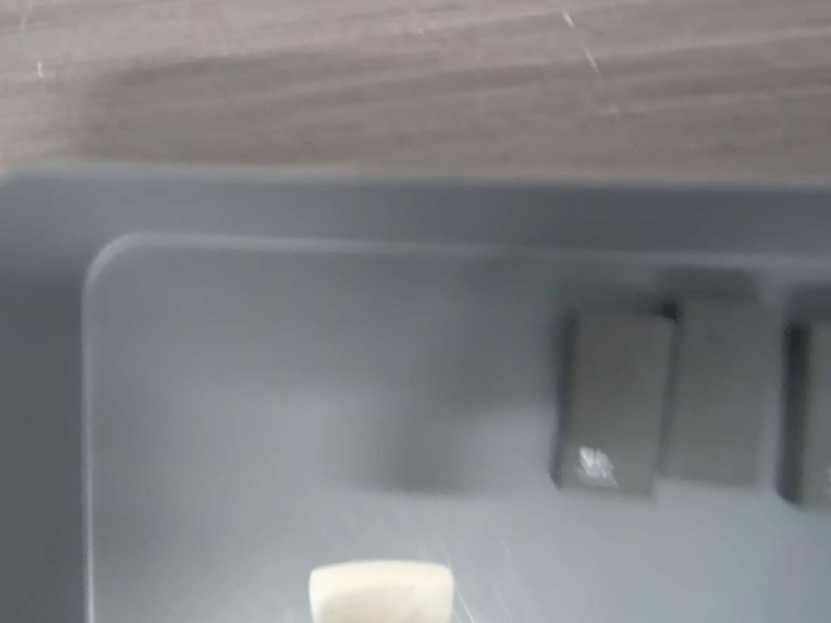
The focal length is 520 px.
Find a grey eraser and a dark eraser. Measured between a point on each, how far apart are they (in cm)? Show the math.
Grey eraser: pixel (621, 345), depth ≈ 13.4 cm
Dark eraser: pixel (729, 354), depth ≈ 13.1 cm
Offset across the image ≈ 2.6 cm
Depth offset = 13.4 - 13.1 = 0.3 cm
Distance = √(offset across the image² + depth offset²) = √(2.6² + 0.3²) = 2.6 cm
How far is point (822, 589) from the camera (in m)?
0.142
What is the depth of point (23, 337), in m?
0.140
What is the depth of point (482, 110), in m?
0.143
